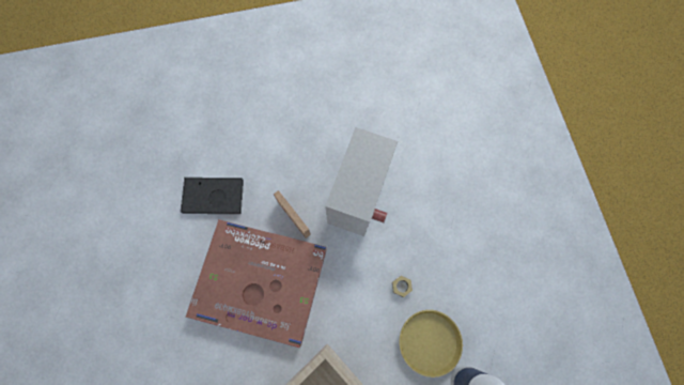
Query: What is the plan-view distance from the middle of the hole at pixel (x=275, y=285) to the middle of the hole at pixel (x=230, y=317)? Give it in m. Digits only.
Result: 0.071
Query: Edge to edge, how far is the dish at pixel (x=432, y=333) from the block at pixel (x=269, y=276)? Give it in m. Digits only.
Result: 0.125
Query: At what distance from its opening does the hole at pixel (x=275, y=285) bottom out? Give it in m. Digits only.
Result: 0.007
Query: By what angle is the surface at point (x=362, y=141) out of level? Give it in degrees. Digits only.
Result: 0
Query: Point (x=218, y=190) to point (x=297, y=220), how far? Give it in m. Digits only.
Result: 0.139
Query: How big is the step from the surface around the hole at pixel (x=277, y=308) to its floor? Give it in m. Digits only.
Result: 0.006
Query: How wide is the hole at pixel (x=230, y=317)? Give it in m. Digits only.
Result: 0.013
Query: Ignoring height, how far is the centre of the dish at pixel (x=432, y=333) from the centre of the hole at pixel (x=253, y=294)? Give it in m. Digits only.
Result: 0.247
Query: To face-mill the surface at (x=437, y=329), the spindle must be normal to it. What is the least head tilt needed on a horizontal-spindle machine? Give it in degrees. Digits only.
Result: 90
